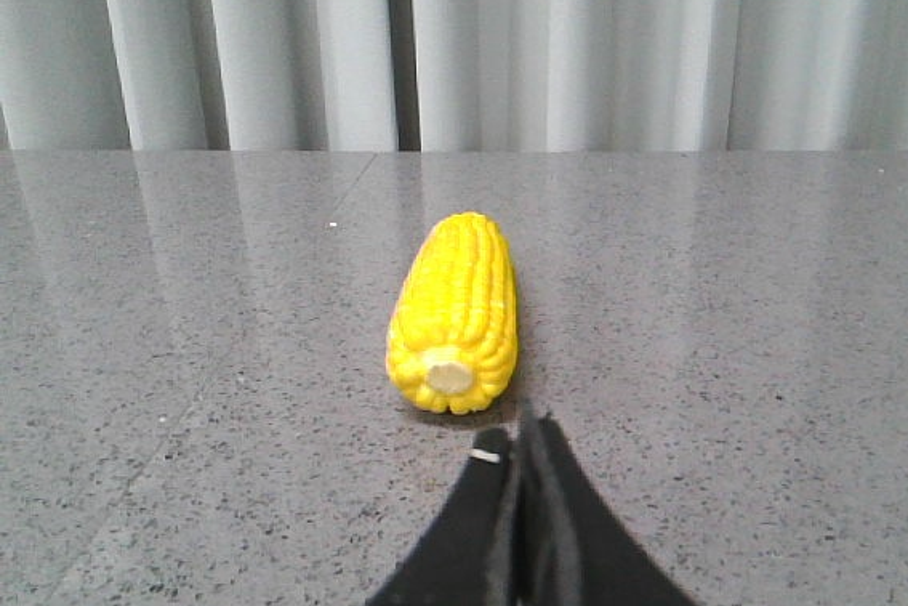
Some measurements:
**Question:** Forward gap along the gripper's pointing direction between gripper tips and the corn?
**Answer:** 15.8 cm

**Question:** The gripper needs to line up with the corn; what side-to-side move does that take?
**Answer:** 2.5 cm to the left

